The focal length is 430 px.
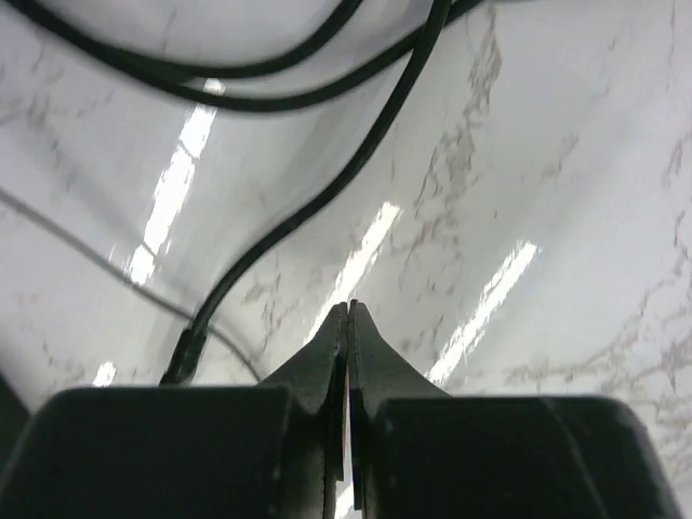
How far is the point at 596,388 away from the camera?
22.5 centimetres

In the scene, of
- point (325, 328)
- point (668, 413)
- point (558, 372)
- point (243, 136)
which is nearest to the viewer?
point (325, 328)

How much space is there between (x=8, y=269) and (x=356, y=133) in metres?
0.135

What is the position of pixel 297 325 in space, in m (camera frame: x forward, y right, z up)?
(0.180, -0.023, -0.027)

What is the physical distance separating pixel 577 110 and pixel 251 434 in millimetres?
174

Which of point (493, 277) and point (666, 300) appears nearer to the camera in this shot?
point (493, 277)

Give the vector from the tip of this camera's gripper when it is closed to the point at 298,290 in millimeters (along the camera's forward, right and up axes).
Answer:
(24, -20, 7)

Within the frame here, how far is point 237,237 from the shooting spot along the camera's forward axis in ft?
0.526

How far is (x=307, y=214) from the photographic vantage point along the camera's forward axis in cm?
15.9

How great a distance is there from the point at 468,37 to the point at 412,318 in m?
0.112

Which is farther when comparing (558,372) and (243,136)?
(558,372)

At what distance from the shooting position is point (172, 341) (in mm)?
174

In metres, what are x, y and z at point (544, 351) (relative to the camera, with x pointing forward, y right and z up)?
(0.208, 0.095, -0.045)

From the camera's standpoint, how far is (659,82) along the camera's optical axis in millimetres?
161

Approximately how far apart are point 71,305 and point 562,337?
0.709 ft

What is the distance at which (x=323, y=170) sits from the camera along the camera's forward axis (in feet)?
0.508

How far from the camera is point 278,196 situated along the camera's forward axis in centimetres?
15.6

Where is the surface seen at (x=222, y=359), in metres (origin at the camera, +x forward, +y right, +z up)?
(0.181, -0.056, -0.042)

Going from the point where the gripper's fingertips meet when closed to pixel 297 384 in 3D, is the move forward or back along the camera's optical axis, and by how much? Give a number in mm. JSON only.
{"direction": "back", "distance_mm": 68}

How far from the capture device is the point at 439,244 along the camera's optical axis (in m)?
0.175

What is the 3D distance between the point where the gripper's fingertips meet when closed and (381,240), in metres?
0.036

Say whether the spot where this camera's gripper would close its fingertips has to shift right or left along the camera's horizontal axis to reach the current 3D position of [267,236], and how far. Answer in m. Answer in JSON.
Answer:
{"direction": "left", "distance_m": 0.030}

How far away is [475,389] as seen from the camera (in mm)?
211

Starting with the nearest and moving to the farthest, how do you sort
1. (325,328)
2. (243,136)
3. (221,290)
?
(325,328) < (243,136) < (221,290)

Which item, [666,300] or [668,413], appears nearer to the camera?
[666,300]

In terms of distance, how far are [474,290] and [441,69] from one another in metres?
0.092

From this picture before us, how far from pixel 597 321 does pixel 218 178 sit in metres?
0.186
